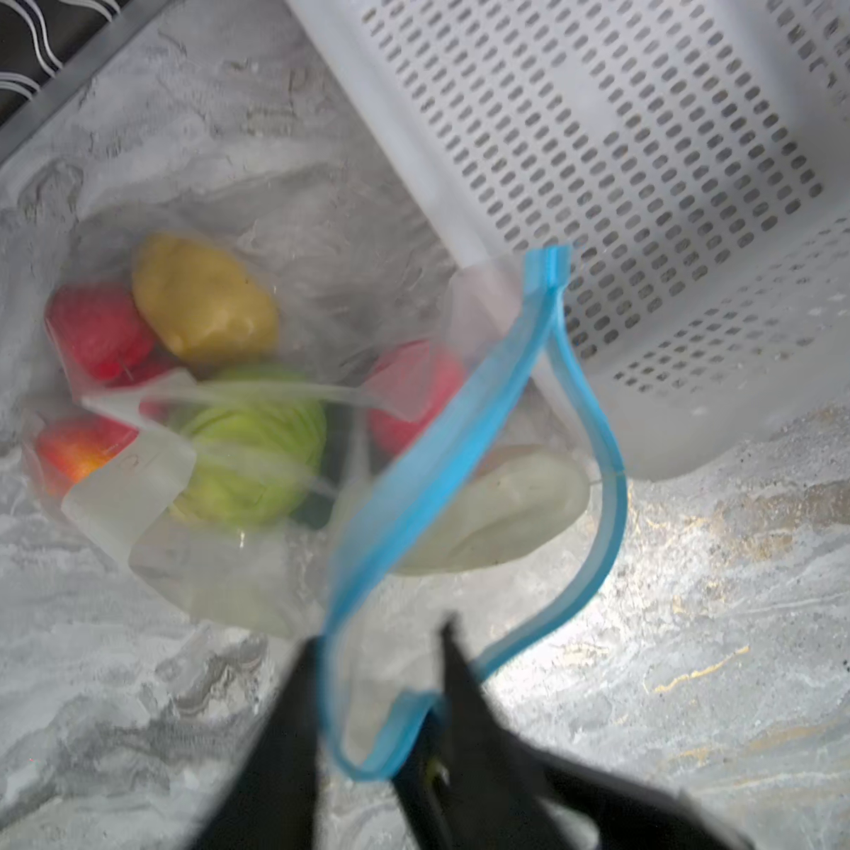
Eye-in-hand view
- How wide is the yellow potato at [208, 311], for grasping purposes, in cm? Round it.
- ~6 centimetres.
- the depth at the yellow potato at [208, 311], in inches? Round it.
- ~11 inches.
